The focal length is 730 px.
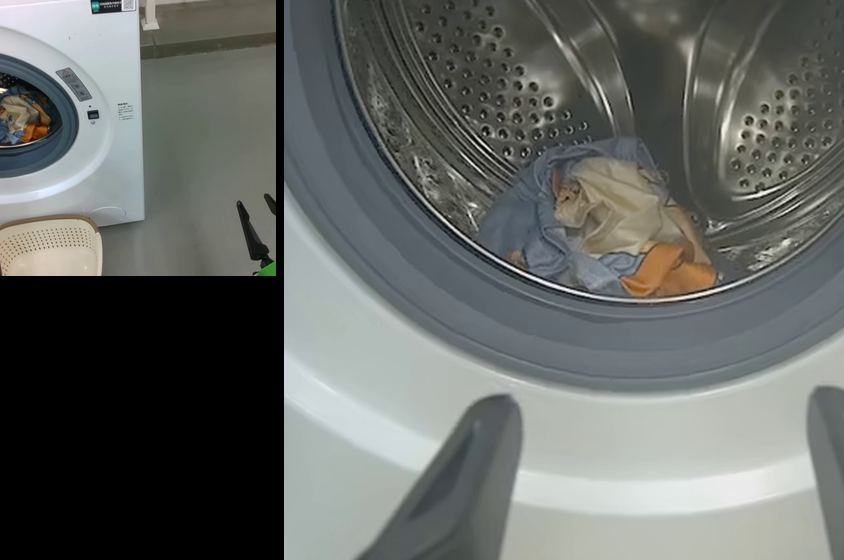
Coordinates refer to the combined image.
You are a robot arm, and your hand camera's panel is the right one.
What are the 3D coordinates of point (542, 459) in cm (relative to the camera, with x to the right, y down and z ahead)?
(-1.1, 10.1, 41.5)

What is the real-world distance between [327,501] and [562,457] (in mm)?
132

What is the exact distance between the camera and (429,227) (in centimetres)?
41.1

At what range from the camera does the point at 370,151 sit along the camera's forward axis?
0.39 metres

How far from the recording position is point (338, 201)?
35.3cm

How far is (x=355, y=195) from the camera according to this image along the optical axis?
1.165 feet

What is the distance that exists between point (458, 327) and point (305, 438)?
102mm

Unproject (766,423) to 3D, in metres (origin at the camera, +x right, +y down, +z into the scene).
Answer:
(0.110, 0.079, 0.384)

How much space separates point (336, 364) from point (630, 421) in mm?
157

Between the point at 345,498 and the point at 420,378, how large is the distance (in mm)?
86

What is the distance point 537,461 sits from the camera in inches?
16.40

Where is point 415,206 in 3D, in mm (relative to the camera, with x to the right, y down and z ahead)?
(-79, -40, 414)

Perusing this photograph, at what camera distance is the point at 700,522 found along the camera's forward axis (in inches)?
15.99

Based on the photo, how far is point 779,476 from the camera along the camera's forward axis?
1.275ft

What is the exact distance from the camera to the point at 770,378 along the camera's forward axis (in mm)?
371

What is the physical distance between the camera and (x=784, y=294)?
35.7 centimetres
